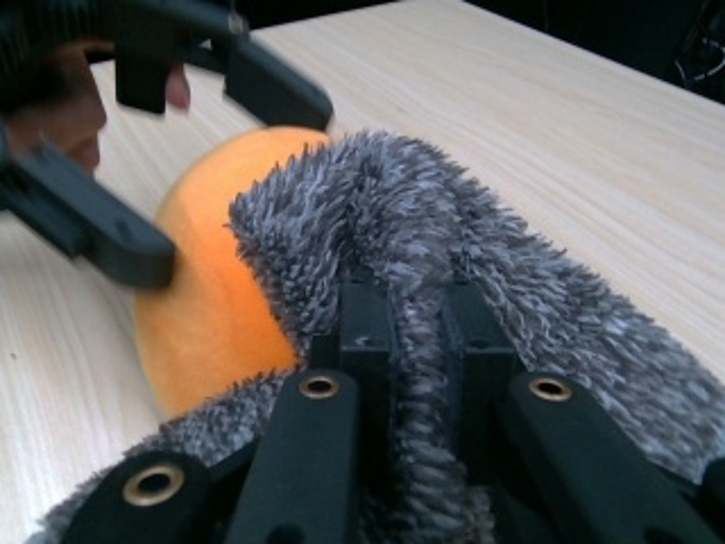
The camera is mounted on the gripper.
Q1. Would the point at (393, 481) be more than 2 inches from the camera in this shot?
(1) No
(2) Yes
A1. 2

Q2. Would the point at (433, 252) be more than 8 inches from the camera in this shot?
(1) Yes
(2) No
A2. 2

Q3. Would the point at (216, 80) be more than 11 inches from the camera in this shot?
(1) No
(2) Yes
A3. 2

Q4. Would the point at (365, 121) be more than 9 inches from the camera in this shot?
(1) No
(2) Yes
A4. 2

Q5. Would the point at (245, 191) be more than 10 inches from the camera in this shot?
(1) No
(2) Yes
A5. 1

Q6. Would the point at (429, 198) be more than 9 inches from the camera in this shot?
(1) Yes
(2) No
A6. 2

